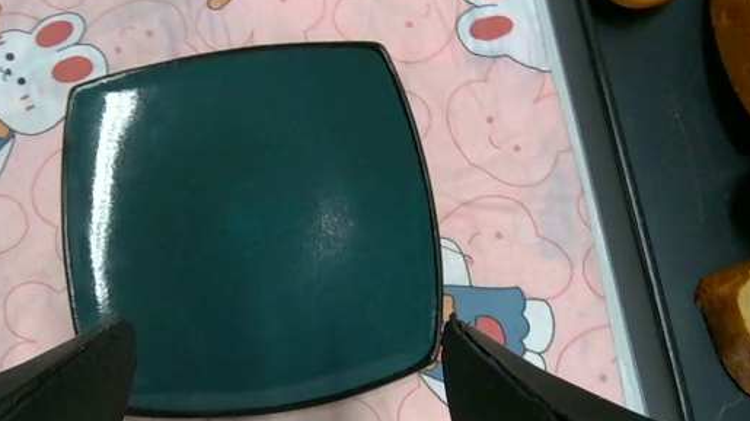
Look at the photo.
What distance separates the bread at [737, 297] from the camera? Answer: 27.0 cm.
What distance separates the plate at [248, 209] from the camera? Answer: 29.4 cm.
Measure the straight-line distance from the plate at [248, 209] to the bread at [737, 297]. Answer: 24.2 cm.
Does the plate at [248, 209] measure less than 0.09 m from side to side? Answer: Nope.
